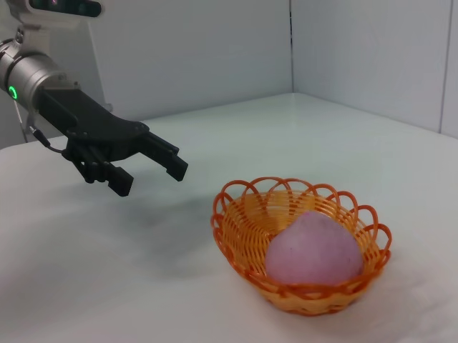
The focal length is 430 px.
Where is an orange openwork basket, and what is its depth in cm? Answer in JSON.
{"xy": [247, 221], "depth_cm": 39.4}
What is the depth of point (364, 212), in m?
0.427
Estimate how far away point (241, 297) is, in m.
0.327
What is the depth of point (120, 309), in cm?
32.8
